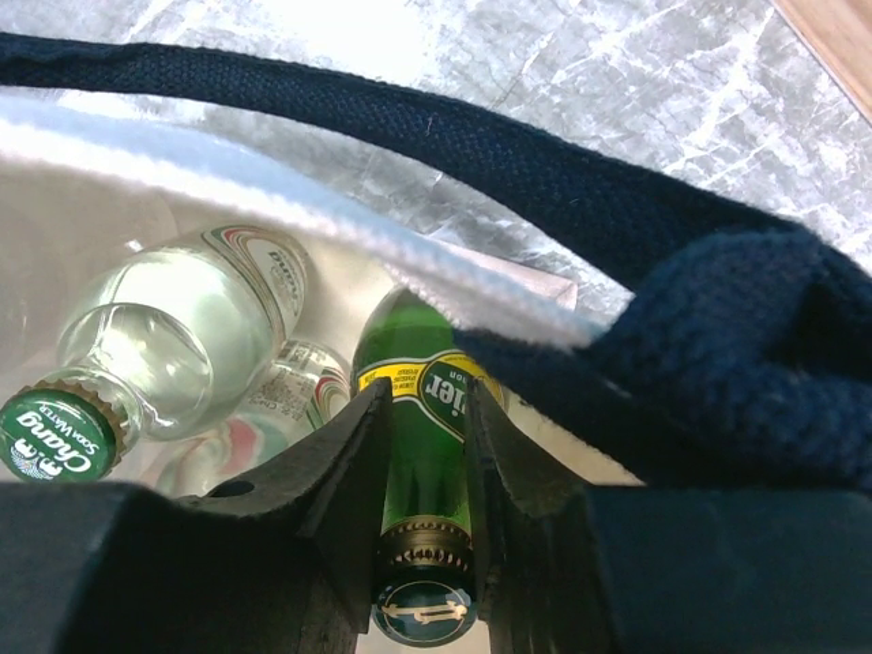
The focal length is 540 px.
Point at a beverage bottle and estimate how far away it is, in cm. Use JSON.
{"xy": [168, 339], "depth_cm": 16.0}
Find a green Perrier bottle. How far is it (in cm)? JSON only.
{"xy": [425, 585], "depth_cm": 10.8}
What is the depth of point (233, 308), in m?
0.181
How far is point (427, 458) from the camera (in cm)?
13.9
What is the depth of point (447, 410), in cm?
15.3
